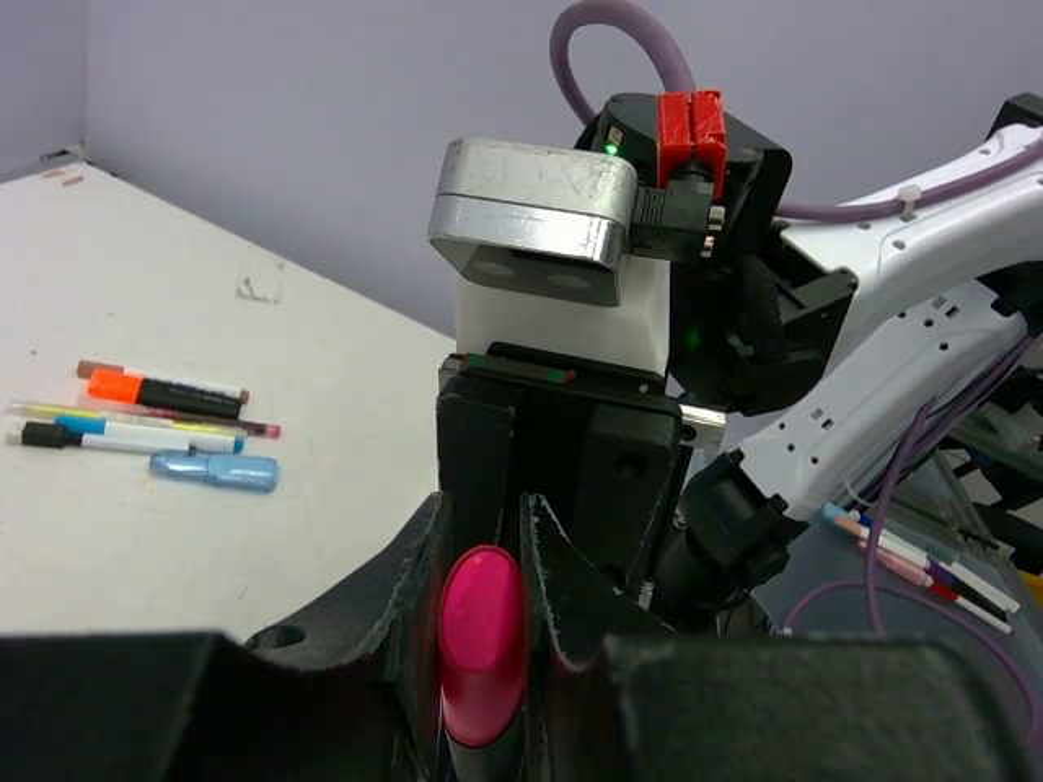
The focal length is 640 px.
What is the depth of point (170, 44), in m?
0.687
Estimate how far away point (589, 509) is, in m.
0.159
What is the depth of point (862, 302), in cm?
28.4
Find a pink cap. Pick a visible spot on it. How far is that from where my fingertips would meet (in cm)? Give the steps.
Where the fingertips would meet: pixel (496, 500), depth ≈ 14.8 cm
Pink cap: pixel (483, 644), depth ≈ 10.9 cm
Ahead = object depth - fingertip depth = 10.9 - 14.8 = -3.9 cm
Right of the fingertips ≈ 0.0 cm
Down from the fingertips ≈ 1.8 cm
Straight-line distance = sqrt(ahead^2 + right^2 + down^2) = sqrt((-3.9)^2 + 0.0^2 + 1.8^2) = 4.3 cm
